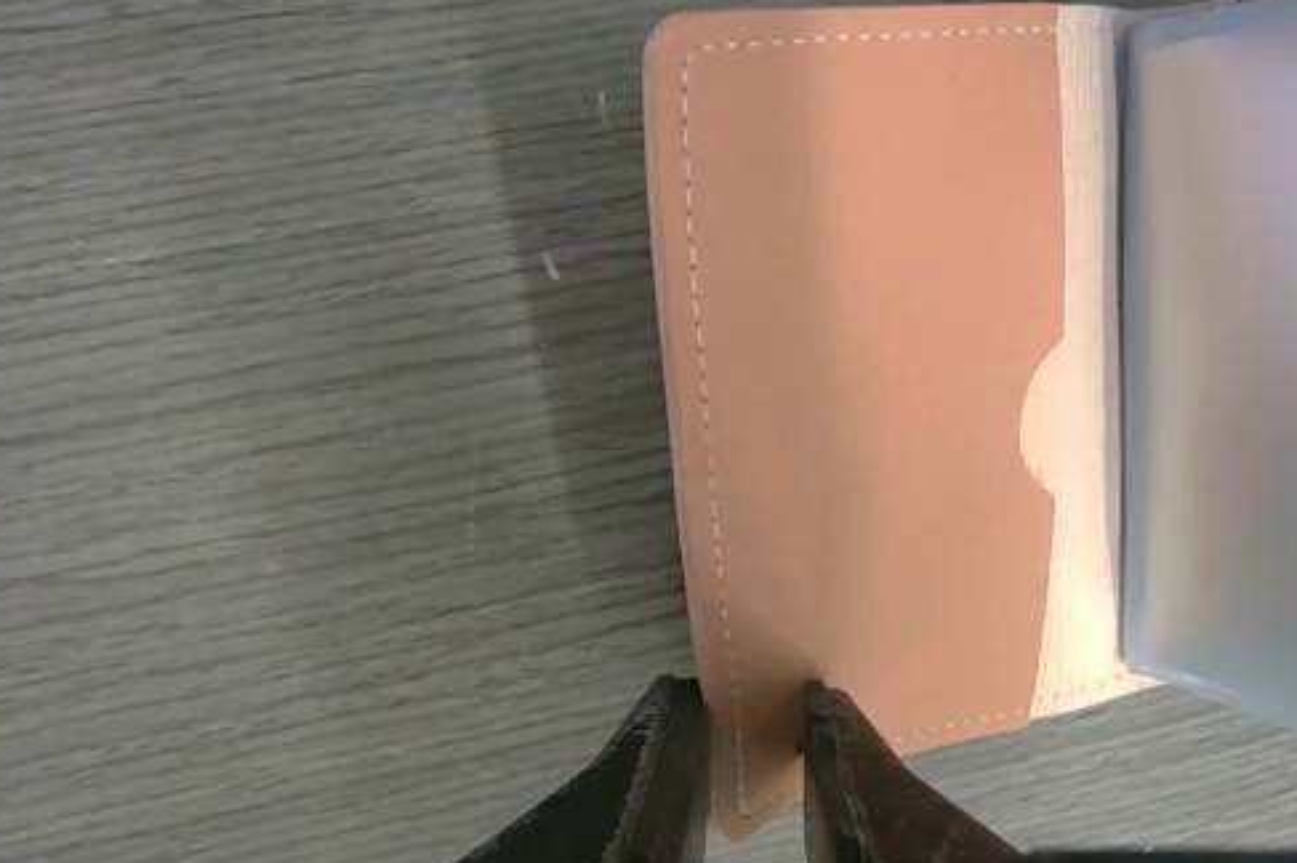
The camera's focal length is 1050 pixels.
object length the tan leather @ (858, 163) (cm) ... 10.2
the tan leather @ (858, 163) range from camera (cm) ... 13.0
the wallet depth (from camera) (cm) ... 15.5
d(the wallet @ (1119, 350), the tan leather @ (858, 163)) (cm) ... 5.1
